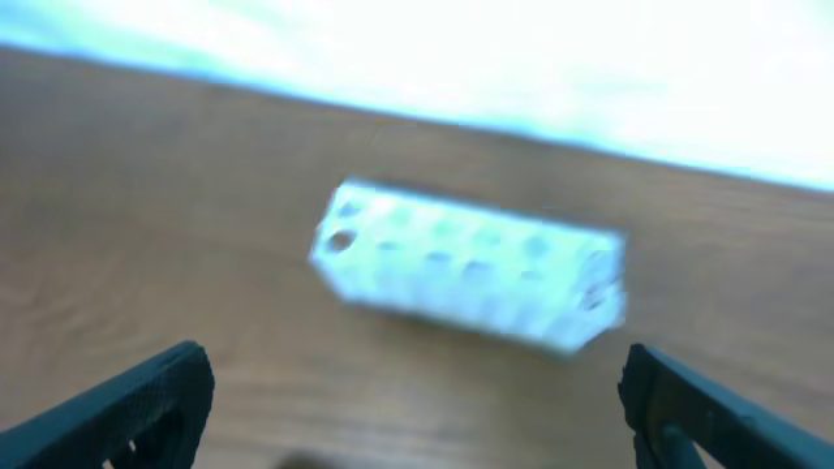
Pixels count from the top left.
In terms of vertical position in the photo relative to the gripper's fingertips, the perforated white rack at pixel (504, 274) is further up.
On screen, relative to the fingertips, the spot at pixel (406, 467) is lower.
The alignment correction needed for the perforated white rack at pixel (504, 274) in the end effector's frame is 4.9 cm to the right and 6.1 cm down.
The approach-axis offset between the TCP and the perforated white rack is 13.5 cm.
